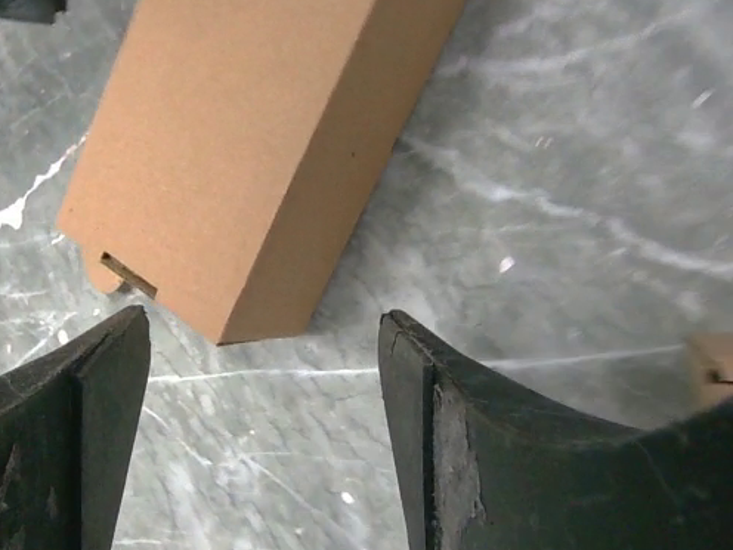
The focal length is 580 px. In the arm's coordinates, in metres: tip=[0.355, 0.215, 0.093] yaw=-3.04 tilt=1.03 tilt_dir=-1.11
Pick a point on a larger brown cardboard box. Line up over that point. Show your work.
Larger brown cardboard box: at (293, 22)
Where the gripper would land: (386, 303)
Offset right in the picture ≈ -0.010 m
Offset up in the picture ≈ 0.089 m
Picture right, in the arm's axes = (cos(yaw), sin(yaw)) = (cos(-3.04), sin(-3.04)) = (-0.995, -0.101)
Picture up, in the arm's axes = (-sin(yaw), cos(yaw)) = (0.101, -0.995)
Move = offset right × picture right + offset up × picture up = -0.010 × (-0.995, -0.101) + 0.089 × (0.101, -0.995) = (0.019, -0.088) m
New position = tip + move = (0.355, 0.215) + (0.019, -0.088) = (0.374, 0.127) m
Distance to move = √(0.019² + (-0.088)²) = 0.090 m
Already lined up (within 0.02 m)? 0.090 ≥ 0.02, so no
